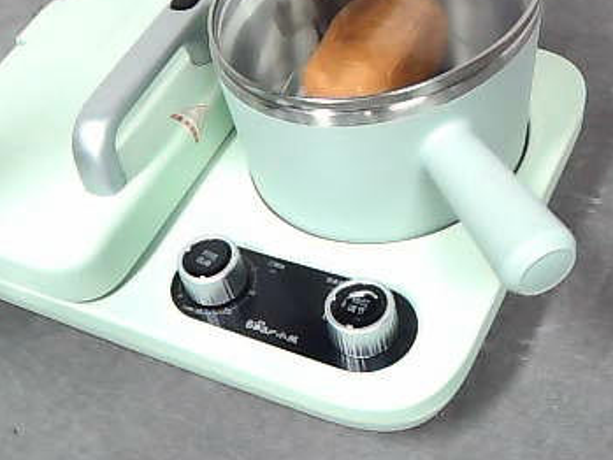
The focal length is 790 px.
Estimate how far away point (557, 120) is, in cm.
42.7
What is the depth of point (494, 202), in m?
0.32
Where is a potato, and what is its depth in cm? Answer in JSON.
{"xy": [373, 41], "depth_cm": 36.9}
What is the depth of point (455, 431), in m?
0.40
